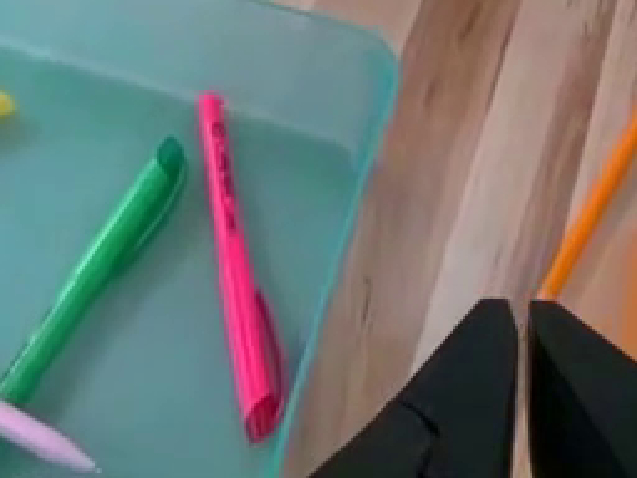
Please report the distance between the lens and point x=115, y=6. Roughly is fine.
31 cm.
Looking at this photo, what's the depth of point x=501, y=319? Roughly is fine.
10 cm.
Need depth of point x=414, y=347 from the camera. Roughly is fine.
30 cm.
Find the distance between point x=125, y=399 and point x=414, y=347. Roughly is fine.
10 cm.
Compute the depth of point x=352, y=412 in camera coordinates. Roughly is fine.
29 cm.
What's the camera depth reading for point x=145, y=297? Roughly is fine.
31 cm.
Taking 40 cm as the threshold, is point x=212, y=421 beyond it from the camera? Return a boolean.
False
